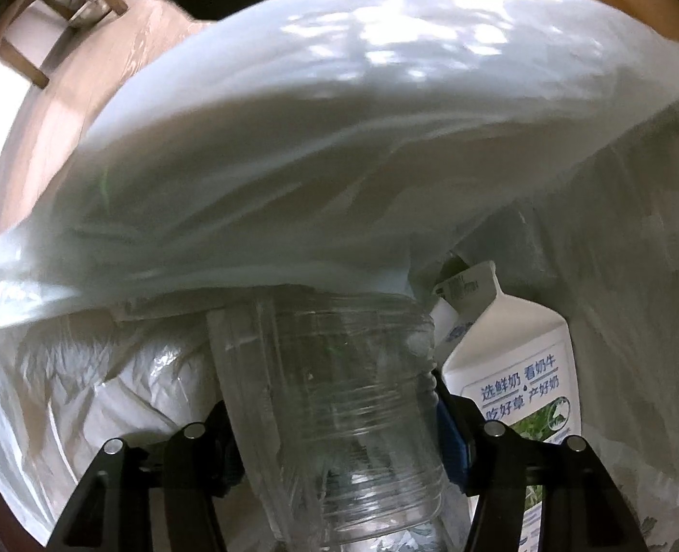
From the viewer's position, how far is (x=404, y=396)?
8.8cm

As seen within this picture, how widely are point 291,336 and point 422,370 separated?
0.044 meters

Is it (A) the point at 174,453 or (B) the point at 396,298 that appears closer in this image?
(A) the point at 174,453

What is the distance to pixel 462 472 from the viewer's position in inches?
2.56

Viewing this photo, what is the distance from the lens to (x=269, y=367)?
0.078 meters

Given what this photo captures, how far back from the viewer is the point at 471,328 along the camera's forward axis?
9.3 centimetres

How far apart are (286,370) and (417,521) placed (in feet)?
0.255

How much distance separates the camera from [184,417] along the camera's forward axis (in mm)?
97

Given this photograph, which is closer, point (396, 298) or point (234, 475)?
point (234, 475)

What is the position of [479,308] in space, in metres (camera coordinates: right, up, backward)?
(0.048, -0.011, -0.093)

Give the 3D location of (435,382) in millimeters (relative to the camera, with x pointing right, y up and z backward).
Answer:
(33, -36, -93)

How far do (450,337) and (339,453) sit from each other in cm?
5.5

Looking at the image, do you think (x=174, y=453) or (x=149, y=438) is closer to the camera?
(x=174, y=453)

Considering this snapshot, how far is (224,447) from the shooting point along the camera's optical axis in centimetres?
7.1

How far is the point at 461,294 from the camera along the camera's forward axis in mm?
100

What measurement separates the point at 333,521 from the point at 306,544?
1.3 centimetres

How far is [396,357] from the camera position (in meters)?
0.089

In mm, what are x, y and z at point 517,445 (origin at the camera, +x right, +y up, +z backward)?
(51, -47, -63)

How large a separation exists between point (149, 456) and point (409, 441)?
0.083 meters

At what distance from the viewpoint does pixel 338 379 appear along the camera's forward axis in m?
0.083

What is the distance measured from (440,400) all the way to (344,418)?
34 millimetres
